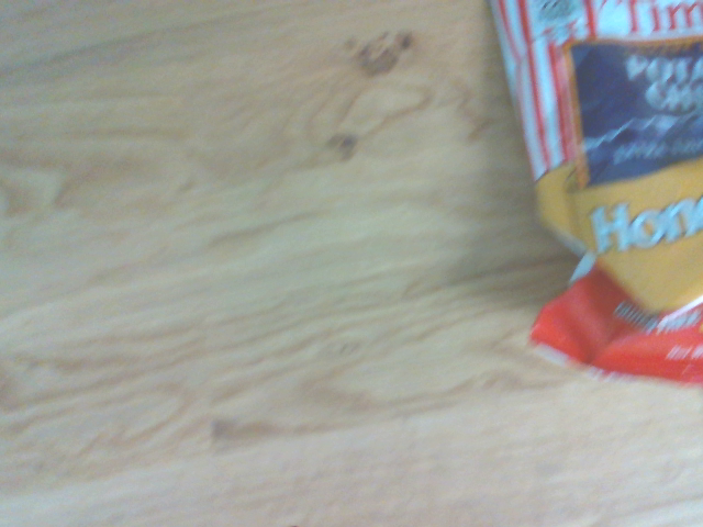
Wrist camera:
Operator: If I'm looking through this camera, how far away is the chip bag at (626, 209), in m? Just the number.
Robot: 0.231
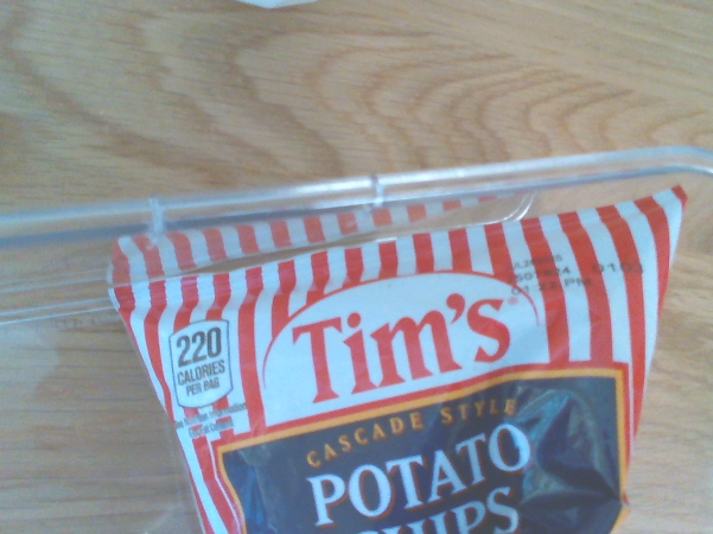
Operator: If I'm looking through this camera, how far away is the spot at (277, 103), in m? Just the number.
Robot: 0.196
